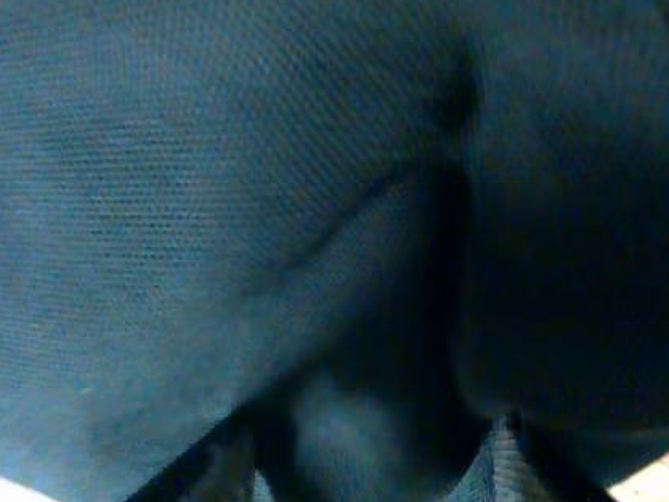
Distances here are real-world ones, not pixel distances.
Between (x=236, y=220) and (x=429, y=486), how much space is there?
0.060 m

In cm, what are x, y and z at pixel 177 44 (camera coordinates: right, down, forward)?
(-2.4, -3.2, 8.3)

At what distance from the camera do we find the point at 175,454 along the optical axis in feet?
0.358

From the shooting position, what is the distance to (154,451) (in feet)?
0.362

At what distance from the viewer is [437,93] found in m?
0.079

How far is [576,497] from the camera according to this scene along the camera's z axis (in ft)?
0.200

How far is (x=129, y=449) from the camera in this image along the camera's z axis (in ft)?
0.367

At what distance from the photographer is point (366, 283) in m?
0.088

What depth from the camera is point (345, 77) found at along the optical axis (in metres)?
0.079

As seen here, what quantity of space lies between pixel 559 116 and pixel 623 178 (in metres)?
0.014

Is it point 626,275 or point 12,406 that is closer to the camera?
point 626,275

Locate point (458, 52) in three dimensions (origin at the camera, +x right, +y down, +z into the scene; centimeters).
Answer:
(1.9, -3.0, 7.7)

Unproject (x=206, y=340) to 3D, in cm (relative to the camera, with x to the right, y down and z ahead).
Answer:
(-2.3, 1.7, 9.7)

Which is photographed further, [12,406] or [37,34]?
[12,406]

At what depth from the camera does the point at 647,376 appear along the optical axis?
8.1cm

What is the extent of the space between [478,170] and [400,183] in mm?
13

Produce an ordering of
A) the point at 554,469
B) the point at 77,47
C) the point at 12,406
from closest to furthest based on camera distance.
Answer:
the point at 554,469, the point at 77,47, the point at 12,406

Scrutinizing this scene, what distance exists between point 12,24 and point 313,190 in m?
0.060

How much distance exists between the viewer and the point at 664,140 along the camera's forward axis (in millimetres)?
73

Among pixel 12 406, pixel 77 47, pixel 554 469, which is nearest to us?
pixel 554 469

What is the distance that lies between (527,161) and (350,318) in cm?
3.9

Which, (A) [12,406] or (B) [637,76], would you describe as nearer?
(B) [637,76]

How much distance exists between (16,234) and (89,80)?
0.035 m
